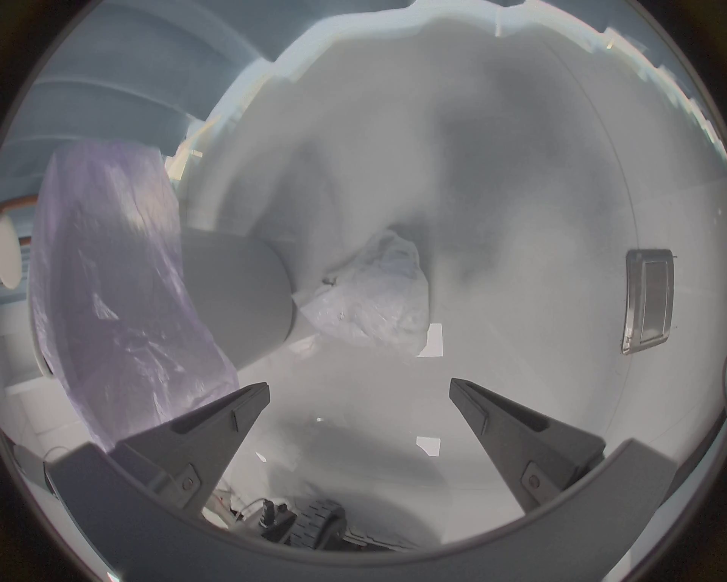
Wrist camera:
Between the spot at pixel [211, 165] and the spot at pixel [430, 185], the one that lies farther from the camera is the spot at pixel [211, 165].
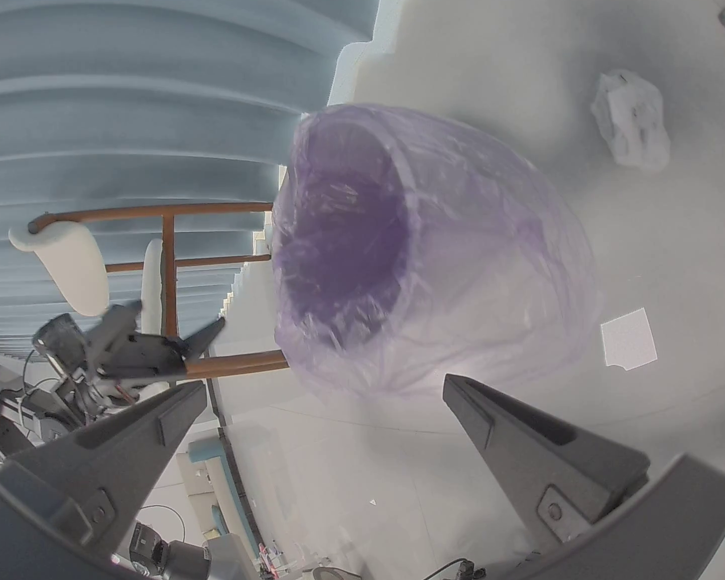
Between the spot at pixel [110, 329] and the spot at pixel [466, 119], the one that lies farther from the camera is the spot at pixel [466, 119].
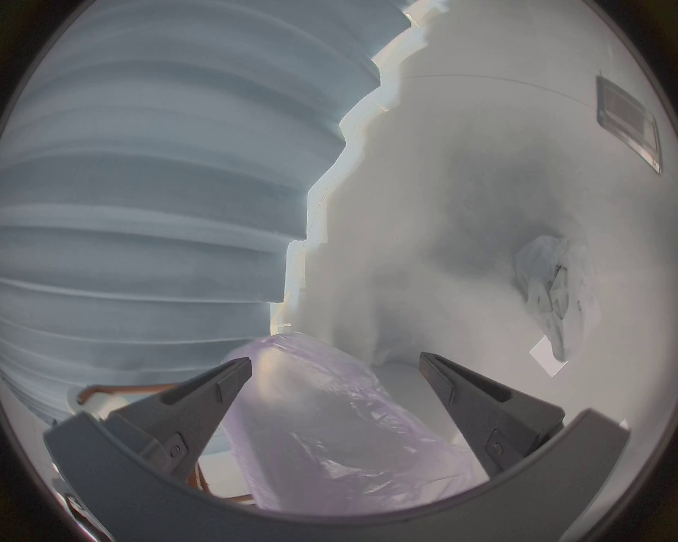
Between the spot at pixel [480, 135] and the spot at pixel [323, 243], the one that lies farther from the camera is the spot at pixel [323, 243].
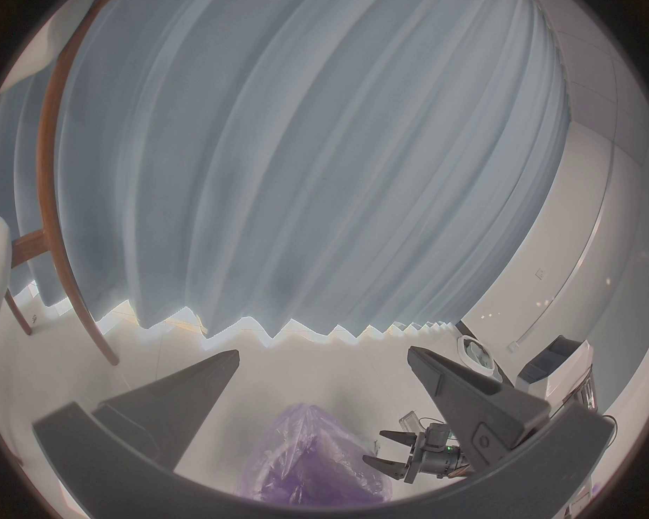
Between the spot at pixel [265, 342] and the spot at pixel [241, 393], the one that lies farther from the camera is the spot at pixel [265, 342].
